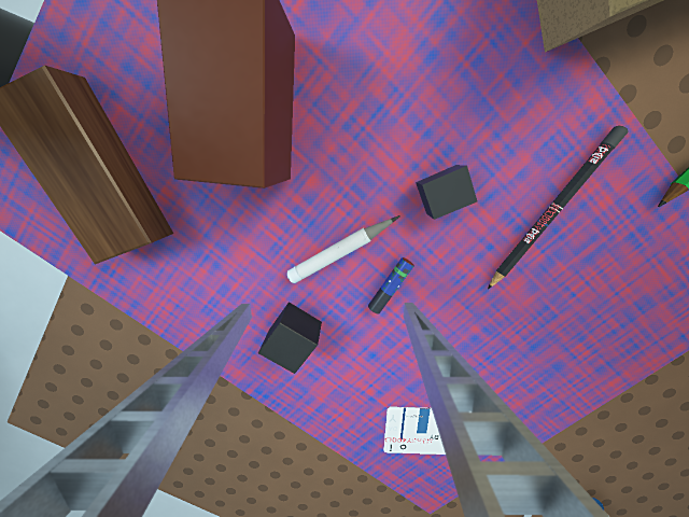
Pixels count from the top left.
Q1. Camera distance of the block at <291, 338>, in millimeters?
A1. 192mm.

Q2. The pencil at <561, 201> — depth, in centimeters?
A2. 18.1cm.

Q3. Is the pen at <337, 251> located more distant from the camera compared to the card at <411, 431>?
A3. No.

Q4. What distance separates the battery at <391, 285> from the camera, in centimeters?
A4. 19.9cm.

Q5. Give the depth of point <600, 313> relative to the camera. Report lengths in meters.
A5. 0.215m.

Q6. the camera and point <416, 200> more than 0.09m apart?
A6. Yes.

